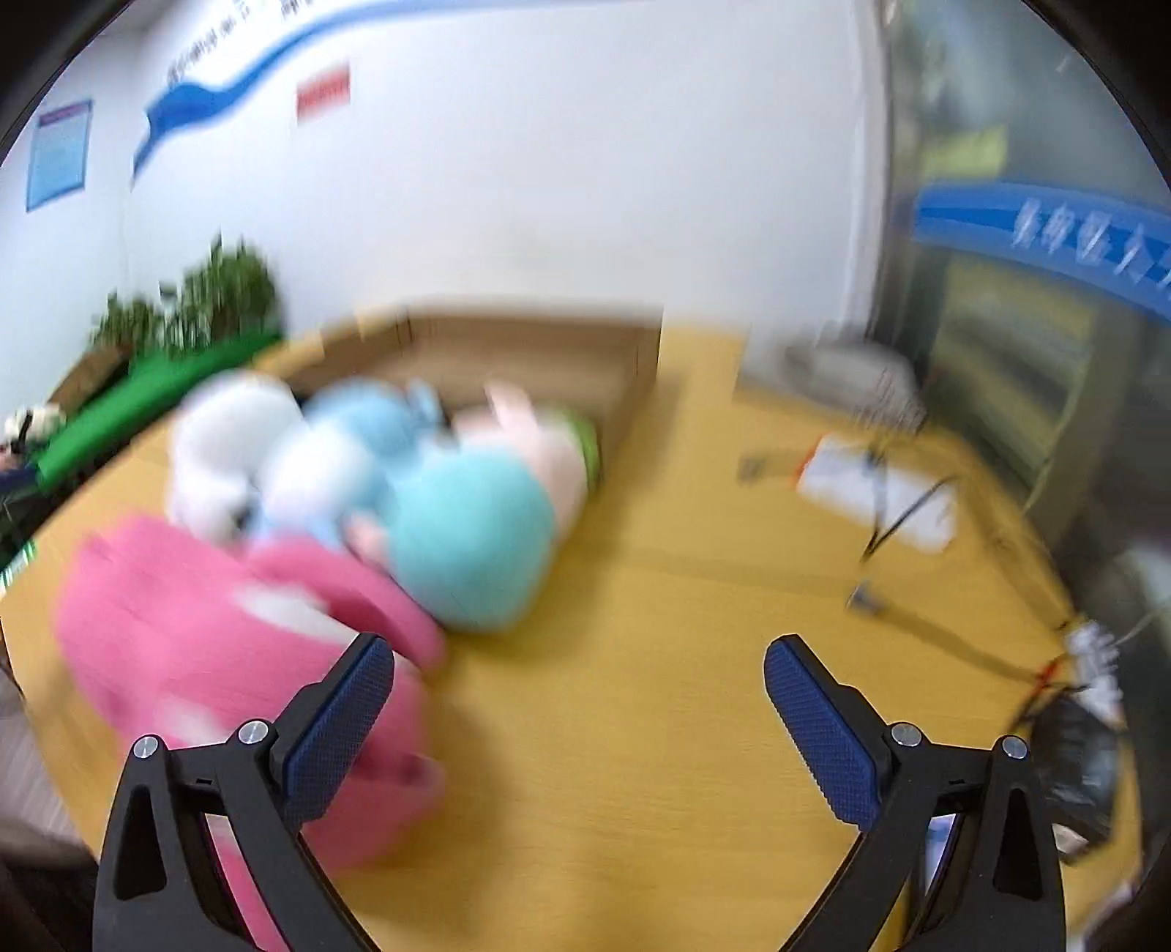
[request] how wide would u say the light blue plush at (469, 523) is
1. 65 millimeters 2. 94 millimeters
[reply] 2
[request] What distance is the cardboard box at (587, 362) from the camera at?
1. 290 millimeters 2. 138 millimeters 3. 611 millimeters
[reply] 3
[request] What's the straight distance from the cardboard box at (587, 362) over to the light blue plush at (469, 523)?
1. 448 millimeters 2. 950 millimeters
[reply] 1
